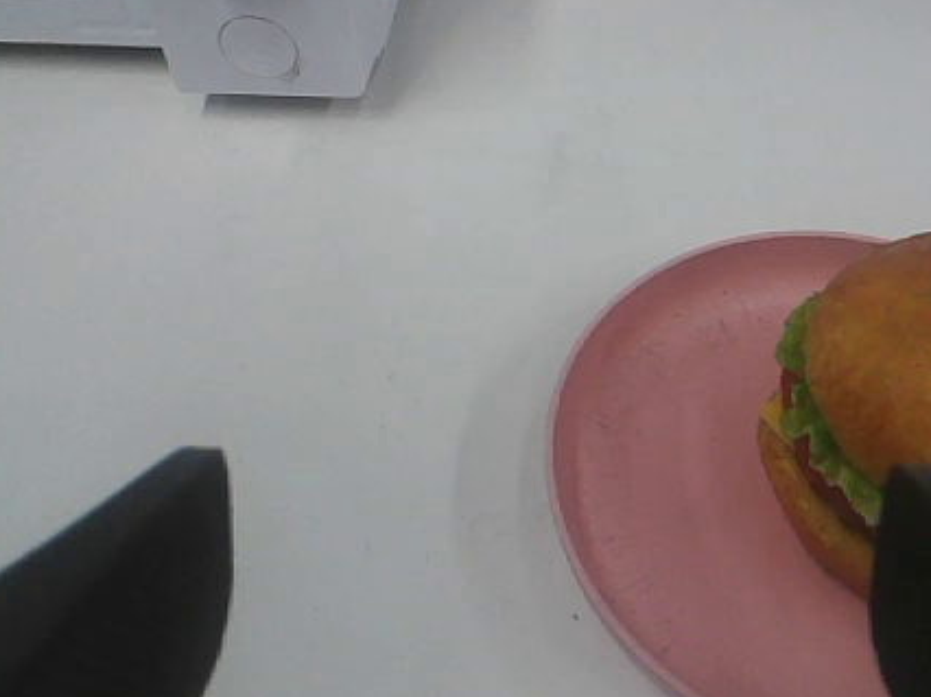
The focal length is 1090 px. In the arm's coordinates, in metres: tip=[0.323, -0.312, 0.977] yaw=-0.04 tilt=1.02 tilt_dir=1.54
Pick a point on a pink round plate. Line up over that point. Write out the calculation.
Pink round plate: at (678, 505)
Spot straight below the gripper: below the image
Gap right in the image ~ 0.035 m
Gap up in the image ~ 0.117 m
Image right, in the arm's axes = (cos(yaw), sin(yaw)) = (cos(-0.04), sin(-0.04)) = (0.999, -0.040)
Image up, in the arm's axes = (-sin(yaw), cos(yaw)) = (0.040, 0.999)
Move = gap right * image right + gap up * image up = 0.035 * (0.999, -0.040) + 0.117 * (0.040, 0.999) = (0.040, 0.115) m
Goal = tip + move = (0.323, -0.312) + (0.040, 0.115) = (0.363, -0.197) m
Length of the move = sqrt(0.040**2 + 0.115**2) = 0.122 m
Already lined up (within 0.02 m)? 0.122 >= 0.02, so no
